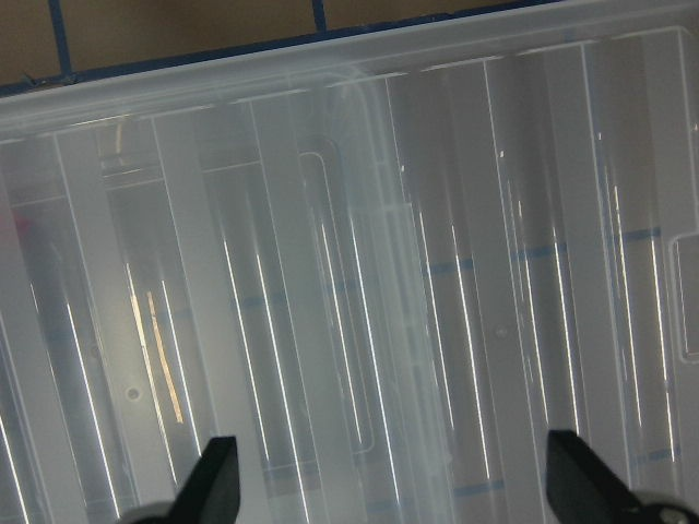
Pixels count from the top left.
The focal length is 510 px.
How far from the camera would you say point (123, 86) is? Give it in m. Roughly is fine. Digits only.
0.28
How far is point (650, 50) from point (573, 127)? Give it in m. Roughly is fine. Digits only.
0.06
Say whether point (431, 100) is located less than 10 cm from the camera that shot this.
no
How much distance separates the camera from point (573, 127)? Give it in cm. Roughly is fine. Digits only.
32
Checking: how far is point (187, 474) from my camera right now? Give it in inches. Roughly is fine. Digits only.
13
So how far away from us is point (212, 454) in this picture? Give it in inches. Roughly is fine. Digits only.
5
